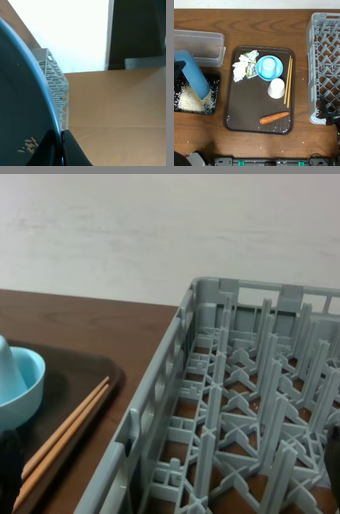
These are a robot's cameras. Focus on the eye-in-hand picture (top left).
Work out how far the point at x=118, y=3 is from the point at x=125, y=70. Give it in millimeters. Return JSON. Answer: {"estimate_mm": 674}
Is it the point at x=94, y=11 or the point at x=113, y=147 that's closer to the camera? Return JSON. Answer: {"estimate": "point at x=94, y=11"}
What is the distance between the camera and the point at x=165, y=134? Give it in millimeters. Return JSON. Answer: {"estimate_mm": 1159}
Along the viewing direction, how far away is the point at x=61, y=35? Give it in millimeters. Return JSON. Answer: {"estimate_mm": 779}
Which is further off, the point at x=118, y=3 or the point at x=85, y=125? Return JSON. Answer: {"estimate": "point at x=85, y=125"}
